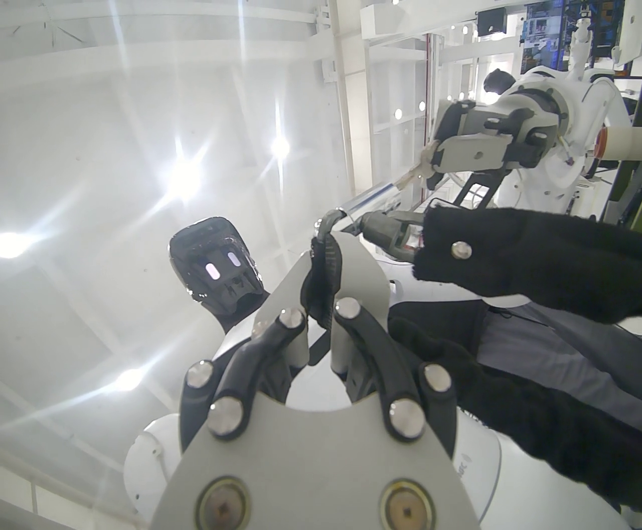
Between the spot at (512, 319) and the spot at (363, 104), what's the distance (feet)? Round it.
16
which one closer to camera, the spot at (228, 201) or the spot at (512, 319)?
spot at (512, 319)
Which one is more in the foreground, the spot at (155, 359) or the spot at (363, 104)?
spot at (155, 359)
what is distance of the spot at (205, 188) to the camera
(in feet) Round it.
12
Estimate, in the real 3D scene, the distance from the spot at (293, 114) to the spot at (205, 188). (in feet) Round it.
7
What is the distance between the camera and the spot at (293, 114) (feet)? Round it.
14
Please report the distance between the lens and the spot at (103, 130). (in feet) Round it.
10
